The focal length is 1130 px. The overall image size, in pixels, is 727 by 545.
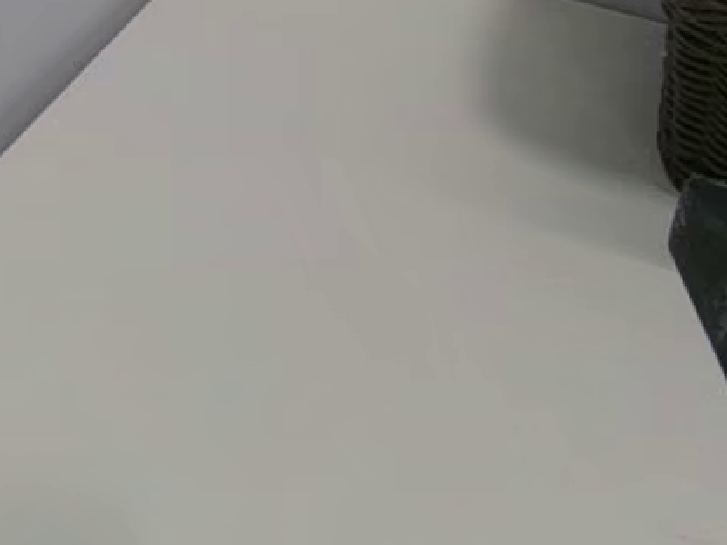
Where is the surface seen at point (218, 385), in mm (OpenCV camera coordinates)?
(-49, 37, 370)

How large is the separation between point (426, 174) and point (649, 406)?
137 mm

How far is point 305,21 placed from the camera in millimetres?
564

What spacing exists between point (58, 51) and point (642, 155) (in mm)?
263

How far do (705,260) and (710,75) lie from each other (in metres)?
0.342

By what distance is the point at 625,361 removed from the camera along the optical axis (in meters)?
0.415

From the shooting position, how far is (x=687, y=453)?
0.387 m

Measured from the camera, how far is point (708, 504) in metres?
0.373

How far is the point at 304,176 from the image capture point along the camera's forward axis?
0.464 meters

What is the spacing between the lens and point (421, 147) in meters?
0.497

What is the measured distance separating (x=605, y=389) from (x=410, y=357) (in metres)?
0.067

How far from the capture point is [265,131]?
0.486 meters

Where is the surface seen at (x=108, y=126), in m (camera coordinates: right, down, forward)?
(-0.109, -0.063, 0.467)

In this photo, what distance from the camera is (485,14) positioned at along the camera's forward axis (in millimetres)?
601

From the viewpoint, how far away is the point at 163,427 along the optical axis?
0.351 metres

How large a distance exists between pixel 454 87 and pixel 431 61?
0.074ft

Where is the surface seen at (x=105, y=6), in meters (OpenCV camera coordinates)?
(-0.125, -0.128, 0.523)
